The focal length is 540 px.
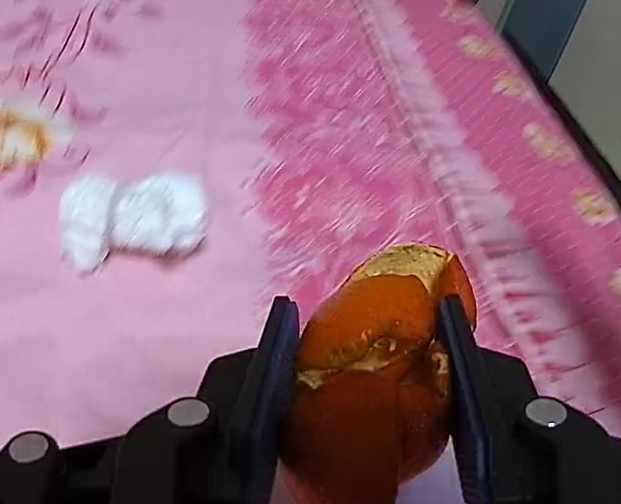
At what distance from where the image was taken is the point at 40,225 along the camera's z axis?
10.99 inches

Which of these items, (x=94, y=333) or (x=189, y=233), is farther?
(x=189, y=233)

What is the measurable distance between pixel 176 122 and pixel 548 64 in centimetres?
145.2

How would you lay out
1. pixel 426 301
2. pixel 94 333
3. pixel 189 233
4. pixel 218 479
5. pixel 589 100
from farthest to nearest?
pixel 589 100
pixel 189 233
pixel 94 333
pixel 426 301
pixel 218 479

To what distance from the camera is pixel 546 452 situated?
7.1 centimetres

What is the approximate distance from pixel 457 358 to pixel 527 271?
10.14 inches

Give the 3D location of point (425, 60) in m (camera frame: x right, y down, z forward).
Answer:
(0.114, -0.191, 0.506)

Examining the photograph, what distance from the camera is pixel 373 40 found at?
0.50 metres

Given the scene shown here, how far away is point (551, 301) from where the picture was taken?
31.1 centimetres

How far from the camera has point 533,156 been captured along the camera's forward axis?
421mm

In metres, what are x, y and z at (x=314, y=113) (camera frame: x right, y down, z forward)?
(0.002, -0.105, 0.398)

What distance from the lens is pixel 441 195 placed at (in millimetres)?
361

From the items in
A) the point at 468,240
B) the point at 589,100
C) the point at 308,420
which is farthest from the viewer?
the point at 589,100

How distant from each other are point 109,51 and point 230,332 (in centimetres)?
28.1

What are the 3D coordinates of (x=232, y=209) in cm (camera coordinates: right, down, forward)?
(-4.7, -2.5, 31.8)

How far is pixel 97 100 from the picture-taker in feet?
1.19

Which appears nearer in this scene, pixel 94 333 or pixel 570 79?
pixel 94 333

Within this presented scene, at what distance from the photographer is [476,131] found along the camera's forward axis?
0.44 m

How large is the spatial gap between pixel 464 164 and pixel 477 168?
1.1 cm

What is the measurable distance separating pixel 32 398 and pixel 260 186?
0.618ft

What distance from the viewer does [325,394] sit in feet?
0.31

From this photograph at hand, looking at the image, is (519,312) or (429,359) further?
(519,312)
